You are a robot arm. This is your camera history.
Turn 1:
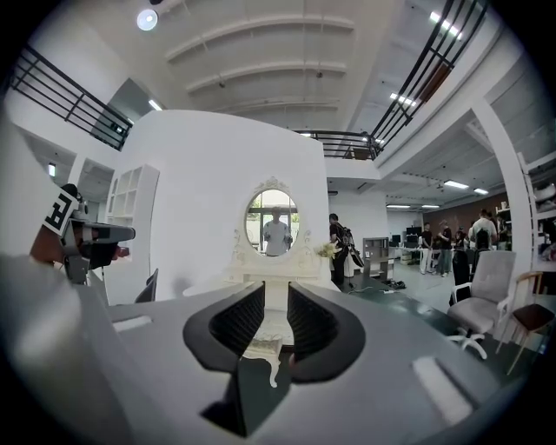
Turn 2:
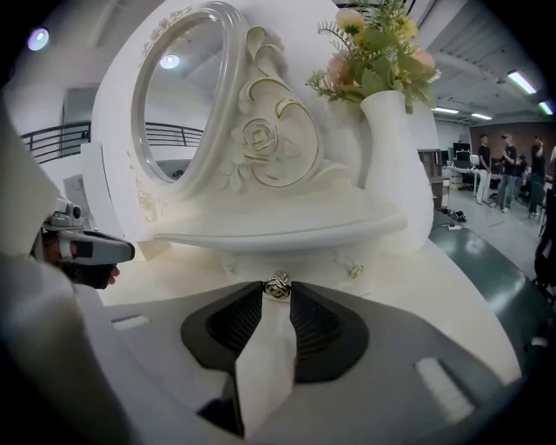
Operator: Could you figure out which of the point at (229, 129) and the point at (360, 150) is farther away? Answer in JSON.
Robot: {"value": "point at (229, 129)"}
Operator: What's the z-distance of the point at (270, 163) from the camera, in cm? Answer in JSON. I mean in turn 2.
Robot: {"value_cm": 18.5}
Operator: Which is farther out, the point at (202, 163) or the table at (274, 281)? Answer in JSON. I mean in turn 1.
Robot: {"value": "point at (202, 163)"}
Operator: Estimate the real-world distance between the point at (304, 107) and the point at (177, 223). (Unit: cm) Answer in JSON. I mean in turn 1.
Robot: {"value_cm": 482.1}
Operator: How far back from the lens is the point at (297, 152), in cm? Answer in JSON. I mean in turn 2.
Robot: {"value_cm": 16.9}
